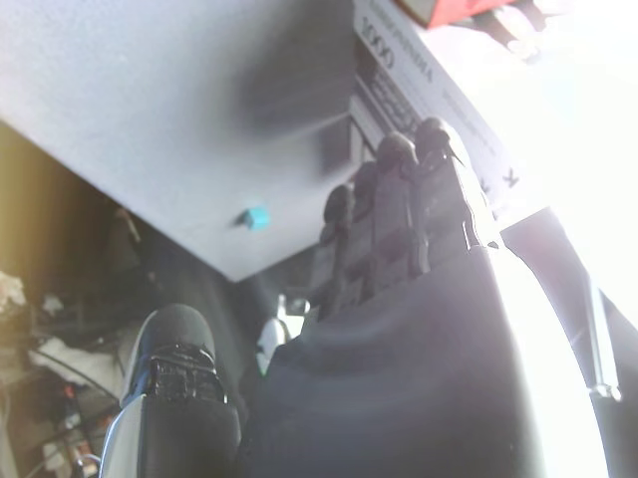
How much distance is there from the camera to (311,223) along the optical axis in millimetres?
617

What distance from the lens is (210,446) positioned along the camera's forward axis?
62mm

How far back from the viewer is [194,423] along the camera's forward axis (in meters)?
0.063

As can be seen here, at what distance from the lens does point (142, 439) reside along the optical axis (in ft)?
0.185

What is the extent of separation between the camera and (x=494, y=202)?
23.3 cm
